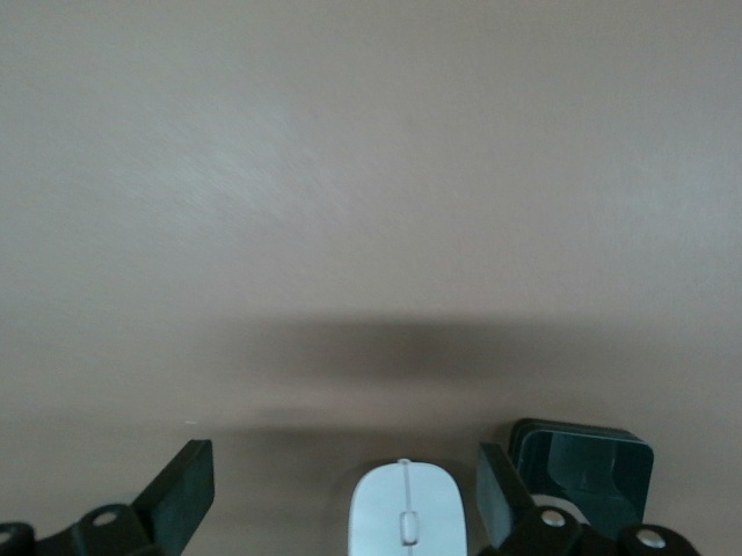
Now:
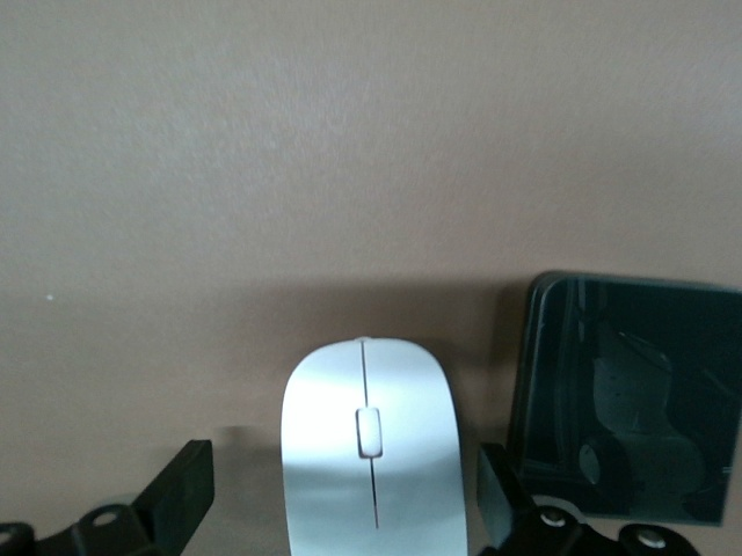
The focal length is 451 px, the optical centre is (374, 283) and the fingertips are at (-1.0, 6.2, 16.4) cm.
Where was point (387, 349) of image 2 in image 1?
[422, 471]
